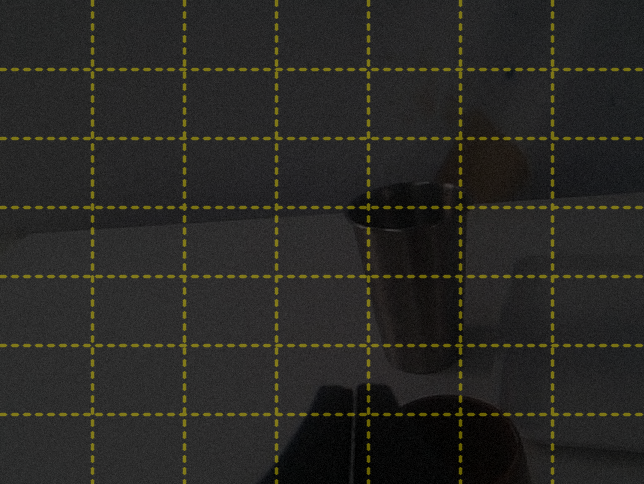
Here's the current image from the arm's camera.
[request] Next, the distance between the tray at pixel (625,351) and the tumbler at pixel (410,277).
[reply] 16.5 centimetres.
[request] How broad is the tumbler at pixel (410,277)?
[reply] 6.6 centimetres.
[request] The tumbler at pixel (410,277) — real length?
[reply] 13.6 centimetres.
